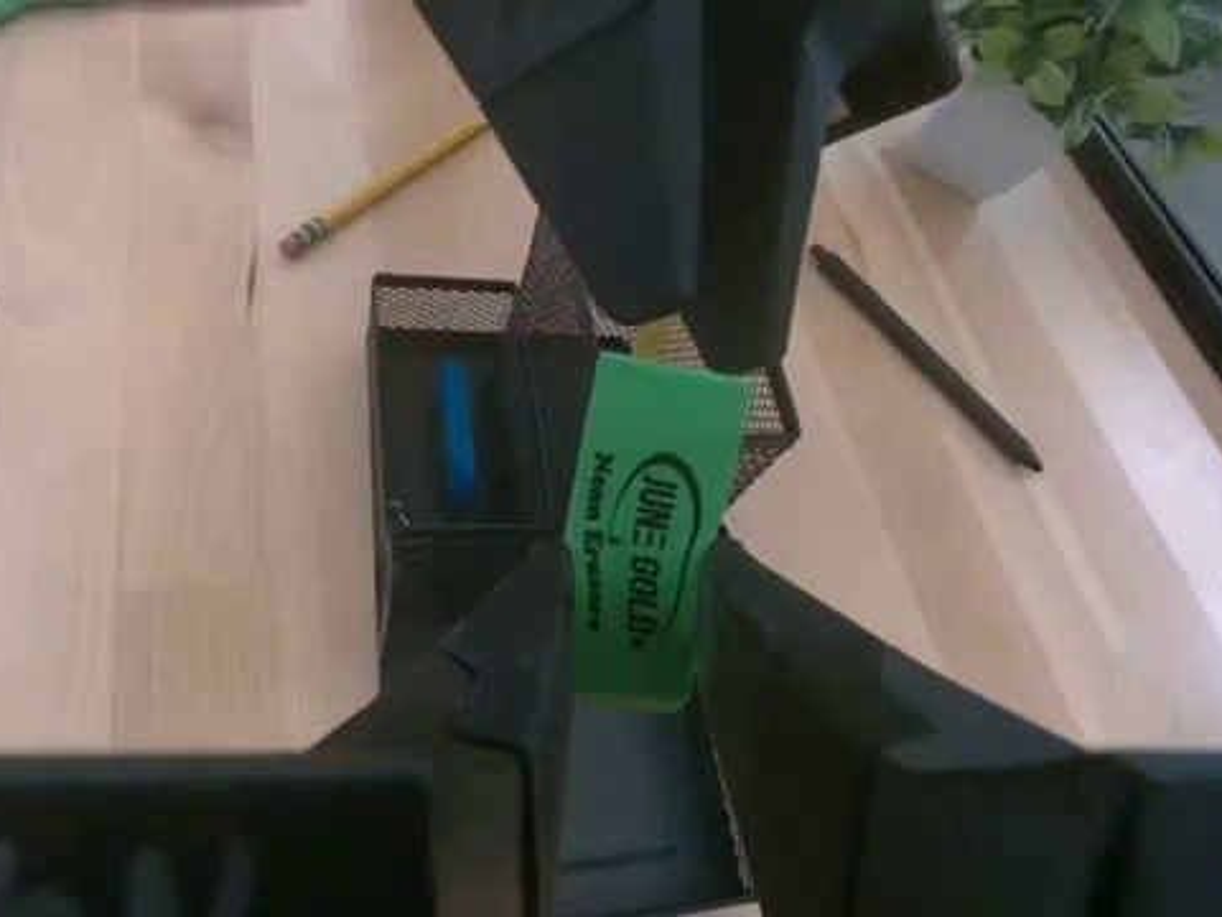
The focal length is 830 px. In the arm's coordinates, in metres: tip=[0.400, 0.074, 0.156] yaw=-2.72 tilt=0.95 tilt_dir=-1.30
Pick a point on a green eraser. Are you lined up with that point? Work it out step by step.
Green eraser: at (637, 526)
Spot straight below the gripper: (629, 596)
Offset right in the picture ≈ -0.003 m
Offset up in the picture ≈ 0.003 m
Picture right, in the arm's axes = (cos(yaw), sin(yaw)) = (cos(-2.72), sin(-2.72)) = (-0.912, -0.409)
Picture up, in the arm's axes = (-sin(yaw), cos(yaw)) = (0.409, -0.912)
Move = offset right × picture right + offset up × picture up = -0.003 × (-0.912, -0.409) + 0.003 × (0.409, -0.912) = (0.004, -0.002) m
Goal = tip + move = (0.400, 0.074) + (0.004, -0.002) = (0.404, 0.072) m
Length of the move = √(0.004² + (-0.002)²) = 0.004 m
Lined up (within 0.02 m)? 0.004 < 0.02, so yes
